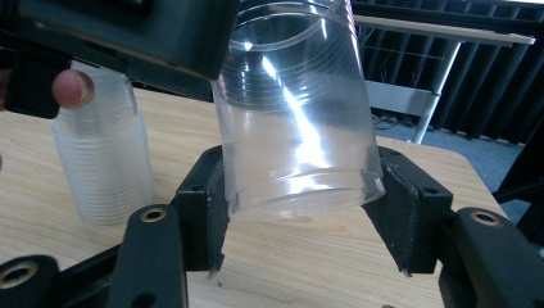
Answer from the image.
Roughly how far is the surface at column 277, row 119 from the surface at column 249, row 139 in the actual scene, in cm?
1.0 cm
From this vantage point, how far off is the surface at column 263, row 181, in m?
0.072 m
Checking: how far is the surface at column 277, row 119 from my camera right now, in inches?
3.0 in
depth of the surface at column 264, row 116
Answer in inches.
3.0 in
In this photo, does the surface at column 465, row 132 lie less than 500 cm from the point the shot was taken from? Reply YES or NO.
YES
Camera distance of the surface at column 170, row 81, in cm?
13.7 cm
